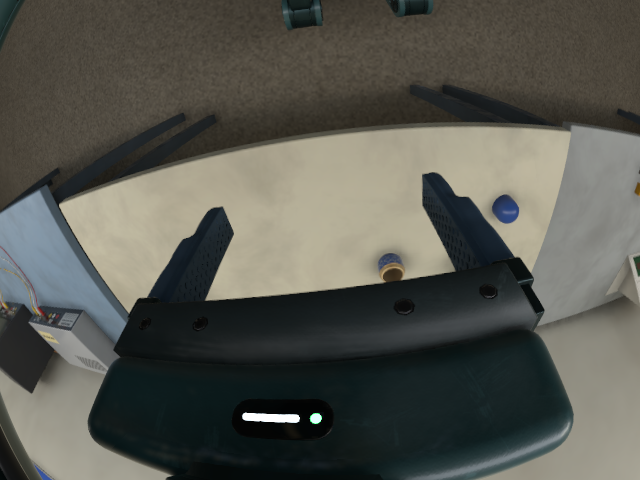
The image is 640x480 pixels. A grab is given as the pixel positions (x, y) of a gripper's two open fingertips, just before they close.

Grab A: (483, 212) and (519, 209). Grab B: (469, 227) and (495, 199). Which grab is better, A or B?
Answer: A

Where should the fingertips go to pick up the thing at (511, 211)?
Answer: [[490, 220], [516, 193]]

